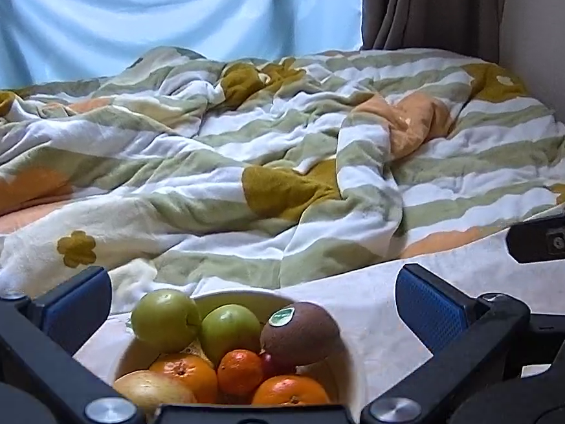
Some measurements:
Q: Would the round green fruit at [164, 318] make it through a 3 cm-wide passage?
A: No
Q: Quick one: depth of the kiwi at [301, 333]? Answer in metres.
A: 0.334 m
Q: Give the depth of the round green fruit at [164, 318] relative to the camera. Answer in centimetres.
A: 34.5 cm
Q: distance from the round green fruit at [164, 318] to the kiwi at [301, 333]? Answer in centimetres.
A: 10.2 cm
